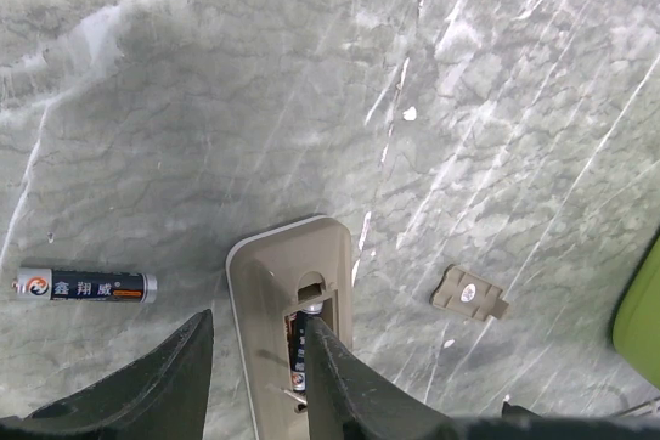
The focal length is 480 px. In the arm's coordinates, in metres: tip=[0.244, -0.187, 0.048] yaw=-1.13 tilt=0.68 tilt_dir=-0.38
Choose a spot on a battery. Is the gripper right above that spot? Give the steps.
Battery: at (38, 283)
Where the gripper would land: (210, 278)
Offset right in the picture ≈ -0.058 m
Offset up in the picture ≈ 0.015 m
Picture right, in the arm's axes = (cos(yaw), sin(yaw)) = (cos(-1.13), sin(-1.13)) = (0.427, -0.904)
Picture up, in the arm's axes = (-sin(yaw), cos(yaw)) = (0.904, 0.427)
Move = offset right × picture right + offset up × picture up = -0.058 × (0.427, -0.904) + 0.015 × (0.904, 0.427) = (-0.011, 0.059) m
Target = tip + move = (0.244, -0.187) + (-0.011, 0.059) = (0.233, -0.128) m
Distance to move = √((-0.011)² + 0.059²) = 0.060 m
Lined up (within 0.02 m)? 0.060 ≥ 0.02, so no
